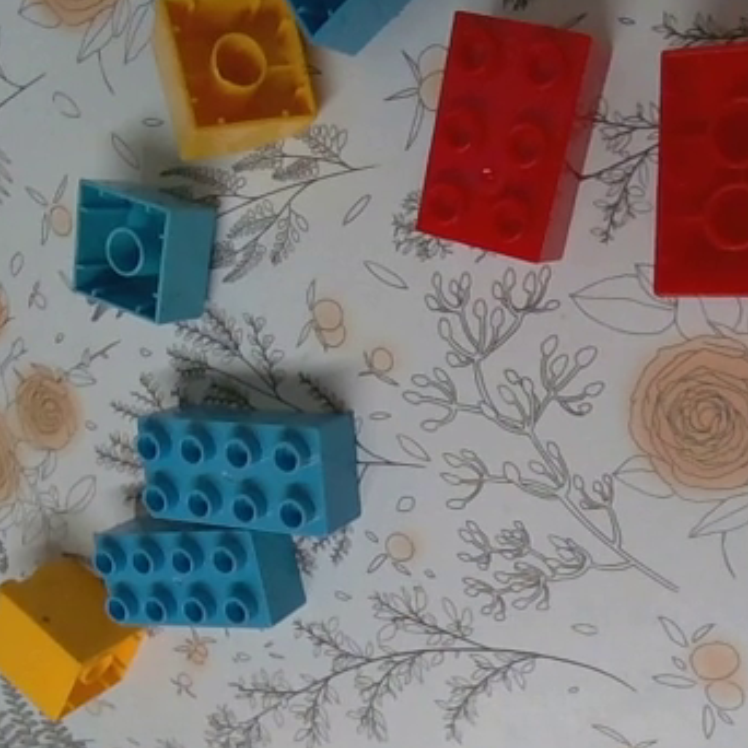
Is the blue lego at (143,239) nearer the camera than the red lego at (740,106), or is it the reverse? The red lego.
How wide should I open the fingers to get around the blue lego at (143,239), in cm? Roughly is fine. About 4 cm.
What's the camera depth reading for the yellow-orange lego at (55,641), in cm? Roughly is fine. About 28 cm.
